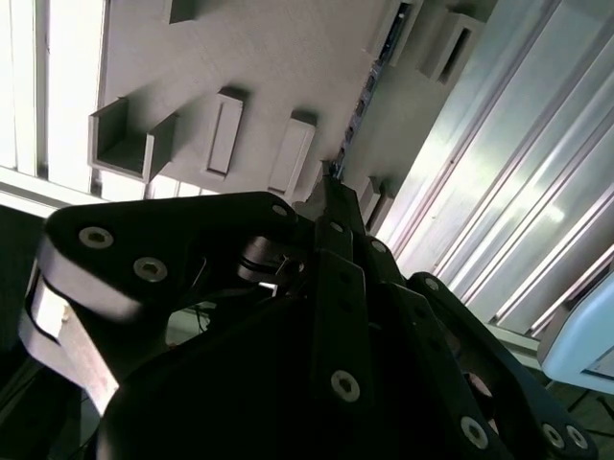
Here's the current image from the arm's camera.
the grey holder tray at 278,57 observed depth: 227 millimeters.
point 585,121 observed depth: 248 millimeters.
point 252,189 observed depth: 276 millimeters.
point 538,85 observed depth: 238 millimeters.
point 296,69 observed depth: 231 millimeters.
